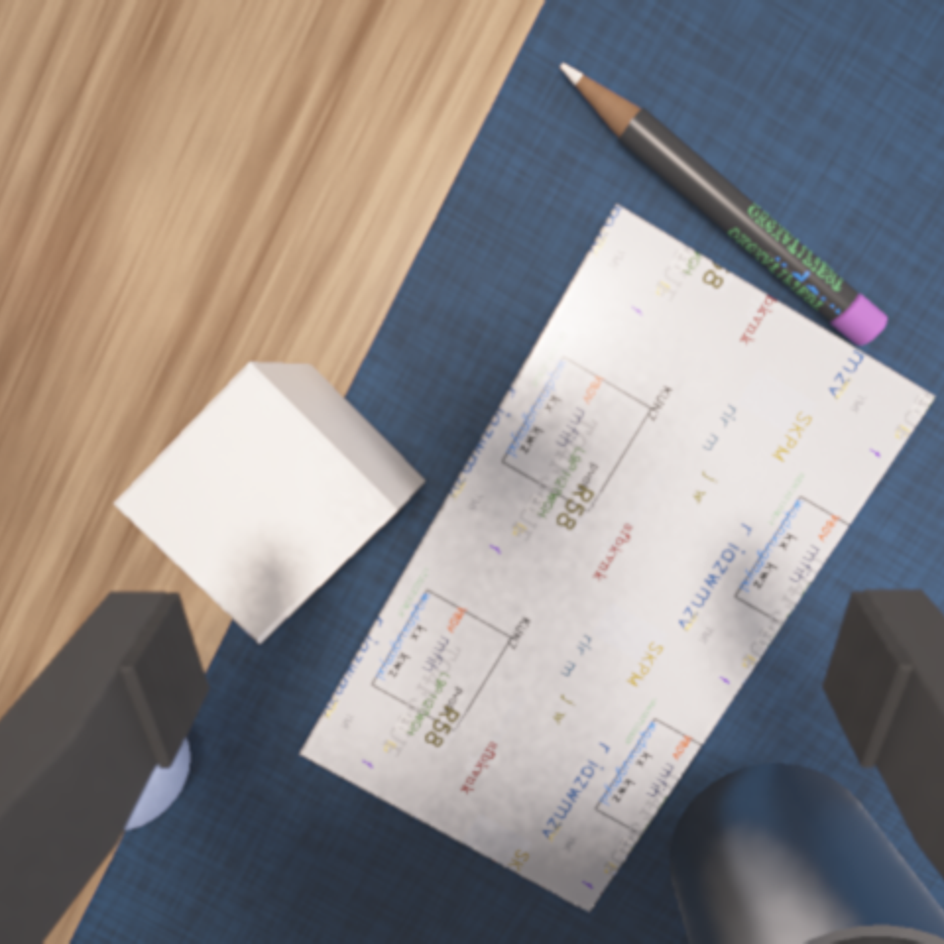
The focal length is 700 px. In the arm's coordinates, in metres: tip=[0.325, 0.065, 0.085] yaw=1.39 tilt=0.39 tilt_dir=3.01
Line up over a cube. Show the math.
Cube: at (270, 492)
Spot straight below the gripper: (521, 517)
Gap right in the picture ~ -0.067 m
Gap up in the picture ~ 0.012 m
Picture right, in the arm's axes = (cos(yaw), sin(yaw)) = (cos(1.39), sin(1.39)) = (0.180, 0.984)
Picture up, in the arm's axes = (-sin(yaw), cos(yaw)) = (-0.984, 0.180)
Move = gap right * picture right + gap up * picture up = -0.067 * (0.180, 0.984) + 0.012 * (-0.984, 0.180) = (-0.024, -0.064) m
New position = tip + move = (0.325, 0.065) + (-0.024, -0.064) = (0.301, 0.001) m
Length of the move = sqrt((-0.024)**2 + (-0.064)**2) = 0.068 m
Lined up already (within 0.02 m)? 0.068 >= 0.02, so no
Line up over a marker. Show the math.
Marker: at (734, 213)
Spot straight below the gripper: (521, 517)
Gap right in the picture ~ 0.067 m
Gap up in the picture ~ 0.093 m
Picture right, in the arm's axes = (cos(yaw), sin(yaw)) = (cos(1.39), sin(1.39)) = (0.180, 0.984)
Picture up, in the arm's axes = (-sin(yaw), cos(yaw)) = (-0.984, 0.180)
Move = gap right * picture right + gap up * picture up = 0.067 * (0.180, 0.984) + 0.093 * (-0.984, 0.180) = (-0.079, 0.083) m
New position = tip + move = (0.325, 0.065) + (-0.079, 0.083) = (0.246, 0.148) m
Length of the move = sqrt((-0.079)**2 + 0.083**2) = 0.115 m
Lined up already (within 0.02 m)? 0.115 >= 0.02, so no
